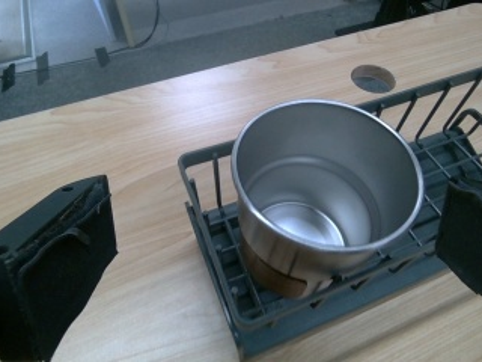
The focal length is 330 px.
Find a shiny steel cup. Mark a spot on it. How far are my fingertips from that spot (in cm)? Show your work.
Where the fingertips would meet: pixel (270, 187), depth: about 11.2 cm
Shiny steel cup: pixel (329, 177), depth: about 18.4 cm
Ahead = object depth - fingertip depth = 18.4 - 11.2 = 7.2 cm
Right of the fingertips: about 4.0 cm
Down from the fingertips: about -0.4 cm
Straight-line distance = sqrt(ahead^2 + right^2 + down^2) = sqrt(7.2^2 + 4.0^2 + (-0.4)^2) = 8.2 cm
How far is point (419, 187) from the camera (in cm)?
13.0
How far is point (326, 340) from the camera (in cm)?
21.5
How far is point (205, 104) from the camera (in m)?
0.341
